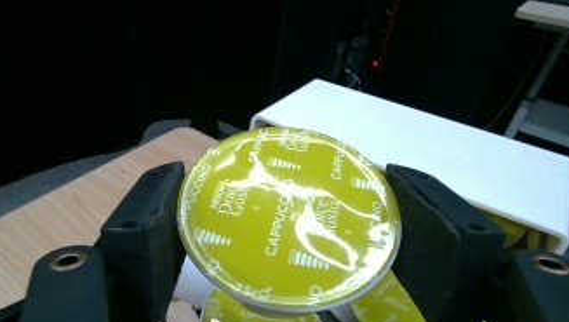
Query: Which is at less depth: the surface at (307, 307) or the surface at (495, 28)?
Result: the surface at (307, 307)
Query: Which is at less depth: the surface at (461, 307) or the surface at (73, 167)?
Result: the surface at (461, 307)
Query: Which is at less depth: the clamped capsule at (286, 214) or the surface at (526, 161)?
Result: the clamped capsule at (286, 214)
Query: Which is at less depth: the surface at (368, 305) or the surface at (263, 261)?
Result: the surface at (263, 261)
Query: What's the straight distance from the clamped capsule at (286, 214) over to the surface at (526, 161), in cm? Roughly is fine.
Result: approx. 15cm
